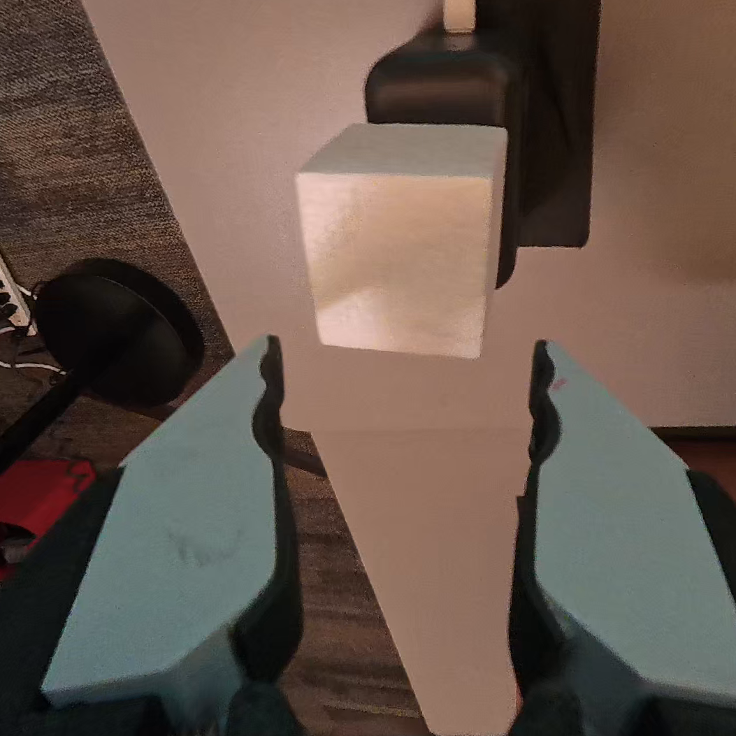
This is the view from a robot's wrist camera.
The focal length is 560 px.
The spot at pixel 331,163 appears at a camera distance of 14.5 centimetres.
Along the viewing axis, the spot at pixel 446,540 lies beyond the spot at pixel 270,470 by 35.2 centimetres.
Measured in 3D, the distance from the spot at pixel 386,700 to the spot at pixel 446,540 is 235.2 centimetres.
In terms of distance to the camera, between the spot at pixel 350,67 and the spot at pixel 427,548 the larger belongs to the spot at pixel 427,548.
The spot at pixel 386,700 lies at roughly 239.1 centimetres from the camera.
